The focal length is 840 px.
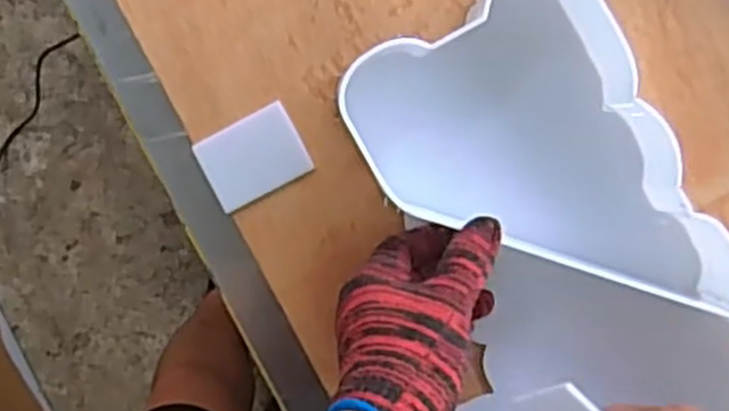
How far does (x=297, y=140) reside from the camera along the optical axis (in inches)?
21.00

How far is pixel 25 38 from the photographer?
1.267 m

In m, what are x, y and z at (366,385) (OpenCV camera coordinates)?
(0.000, 0.088, 0.423)

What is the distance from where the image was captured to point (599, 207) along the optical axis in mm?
560

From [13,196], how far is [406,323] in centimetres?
101.5

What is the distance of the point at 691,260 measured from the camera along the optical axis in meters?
0.555

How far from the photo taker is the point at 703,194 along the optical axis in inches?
21.97

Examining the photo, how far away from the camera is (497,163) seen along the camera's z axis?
561 mm

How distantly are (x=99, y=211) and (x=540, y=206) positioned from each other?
0.880 m

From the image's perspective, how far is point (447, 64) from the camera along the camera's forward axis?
542 millimetres

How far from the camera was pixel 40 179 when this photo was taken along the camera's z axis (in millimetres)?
1278

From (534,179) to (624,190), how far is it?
5.4 centimetres

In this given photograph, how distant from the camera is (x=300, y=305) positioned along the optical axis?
0.548m

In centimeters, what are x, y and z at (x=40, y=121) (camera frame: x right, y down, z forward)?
(-50.7, -13.0, 125.4)

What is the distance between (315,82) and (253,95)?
0.040m

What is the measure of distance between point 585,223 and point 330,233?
164mm

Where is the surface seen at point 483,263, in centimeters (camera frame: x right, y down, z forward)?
(6.3, 3.1, 47.3)

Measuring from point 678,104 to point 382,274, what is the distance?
222mm
